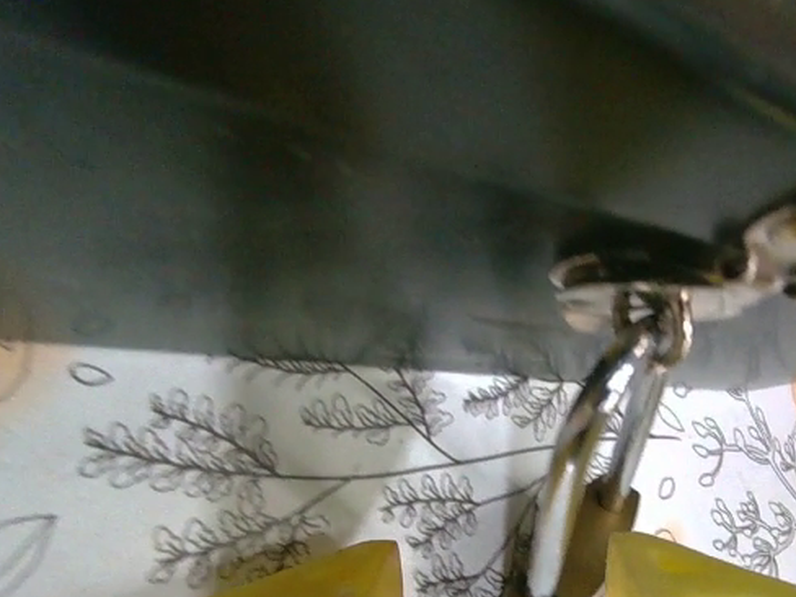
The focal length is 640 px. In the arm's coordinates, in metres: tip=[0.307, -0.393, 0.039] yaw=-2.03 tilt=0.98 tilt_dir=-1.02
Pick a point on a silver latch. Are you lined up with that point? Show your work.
Silver latch: pixel (749, 261)
Going straight down, the gripper lands at: (505, 567)
Gap right in the image ≈ -0.013 m, ignoring height (the point only appears right of the landing spot because of the viewpoint)
Gap up in the image ≈ 0.026 m
Image right, in the arm's axes = (cos(yaw), sin(yaw)) = (cos(-2.03), sin(-2.03)) = (-0.443, -0.896)
Image up, in the arm's axes = (-sin(yaw), cos(yaw)) = (0.896, -0.443)
Move = gap right × image right + gap up × image up = -0.013 × (-0.443, -0.896) + 0.026 × (0.896, -0.443) = (0.029, 0.000) m
Goal = tip + move = (0.307, -0.393) + (0.029, 0.000) = (0.336, -0.393) m
Length of the move = √(0.029² + 0.000²) = 0.029 m
Lined up (within 0.02 m)? 0.029 ≥ 0.02, so no
